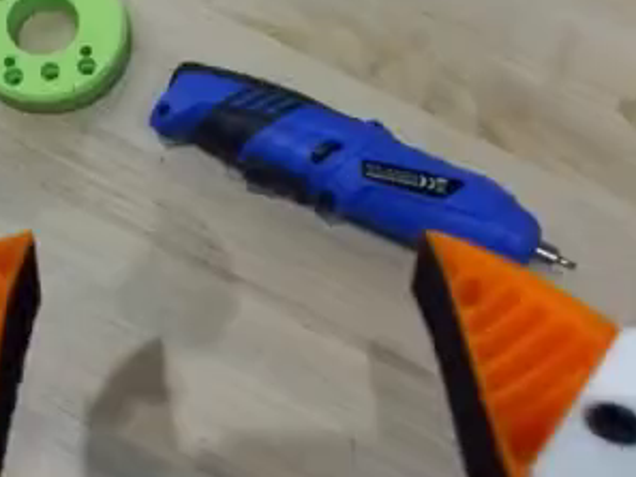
[request] 0.2 m: is the surface at (x=463, y=191) farther than that from the camera? Yes or no?
[reply] yes
[request] Which is at less depth: the surface at (x=223, y=97) or the surface at (x=448, y=43)?
[reply] the surface at (x=223, y=97)
[request] From the camera's point of view, is the screwdriver at (x=341, y=176) more than 0.3 m away? Yes or no?
[reply] yes
[request] How much distance separates the camera from the surface at (x=97, y=114)? Roughly is fine.
[reply] 0.41 m
[request] Calculate the distance from the screwdriver at (x=341, y=176) to the surface at (x=463, y=191). Roughly is fine.
[reply] 0.06 m
[request] Not the pixel distance, the real one: how far is the surface at (x=448, y=43) from the surface at (x=97, y=114)? Roughly is fine.
[reply] 0.20 m
[request] Give me the range from the camera to the surface at (x=405, y=371). Roughly is fine.
[reply] 0.41 m
[request] How far does the surface at (x=80, y=43) lie from the point of view of this shot? Roughly is fine.
[reply] 0.40 m
